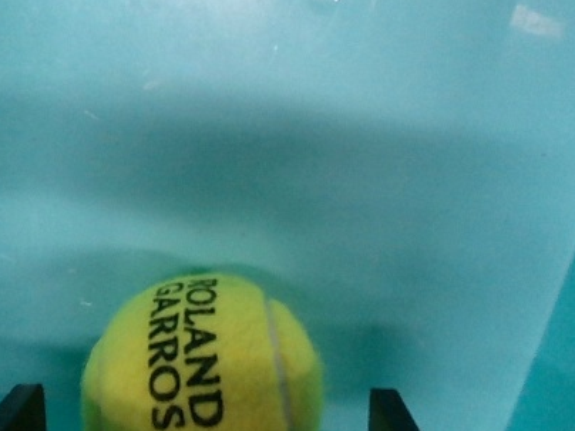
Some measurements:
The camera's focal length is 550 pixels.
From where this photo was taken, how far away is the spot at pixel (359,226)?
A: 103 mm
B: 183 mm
B

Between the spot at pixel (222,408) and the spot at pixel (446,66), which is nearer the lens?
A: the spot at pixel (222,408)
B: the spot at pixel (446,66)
A

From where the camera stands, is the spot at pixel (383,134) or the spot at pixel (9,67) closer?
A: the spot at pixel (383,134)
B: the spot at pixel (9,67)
B

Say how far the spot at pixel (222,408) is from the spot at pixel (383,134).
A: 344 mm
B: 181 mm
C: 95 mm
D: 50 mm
C

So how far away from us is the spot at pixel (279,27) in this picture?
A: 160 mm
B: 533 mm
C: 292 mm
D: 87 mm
A

